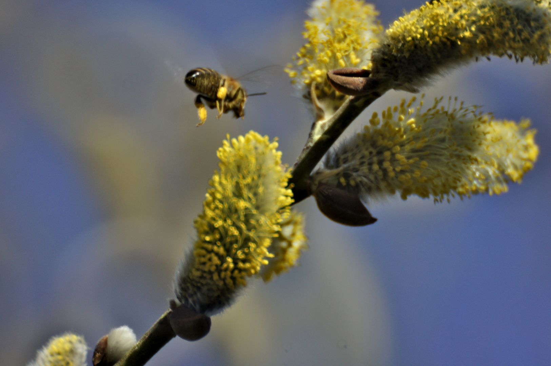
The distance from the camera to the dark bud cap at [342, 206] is 0.073m.
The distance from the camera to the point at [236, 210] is 0.071m.
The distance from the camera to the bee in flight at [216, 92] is 0.084m.
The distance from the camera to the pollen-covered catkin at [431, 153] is 0.079m.
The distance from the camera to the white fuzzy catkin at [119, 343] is 0.084m.
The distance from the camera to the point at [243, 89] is 0.088m.
